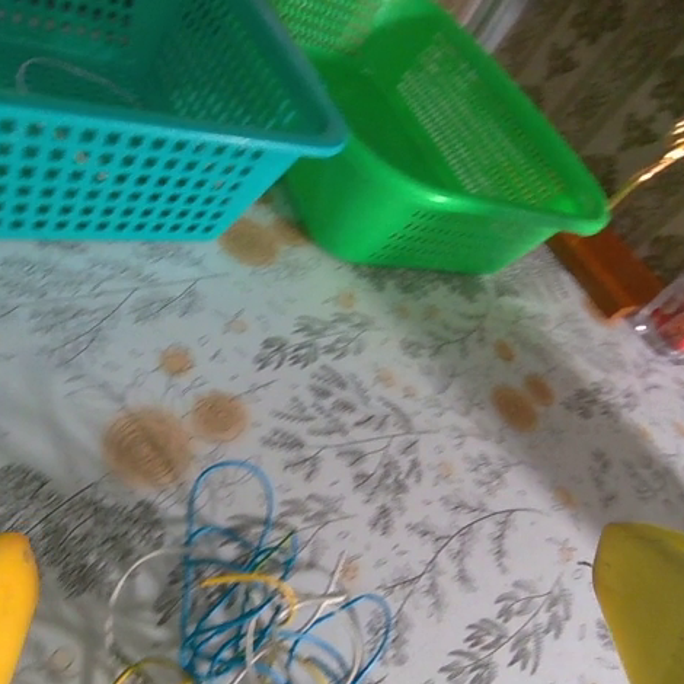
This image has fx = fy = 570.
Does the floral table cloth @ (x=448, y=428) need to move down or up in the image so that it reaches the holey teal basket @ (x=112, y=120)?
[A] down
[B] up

[B]

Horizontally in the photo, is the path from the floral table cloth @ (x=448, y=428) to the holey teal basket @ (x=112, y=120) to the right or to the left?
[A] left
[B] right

[A]

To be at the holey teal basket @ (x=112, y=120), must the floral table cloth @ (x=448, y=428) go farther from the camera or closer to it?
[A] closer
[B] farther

[A]

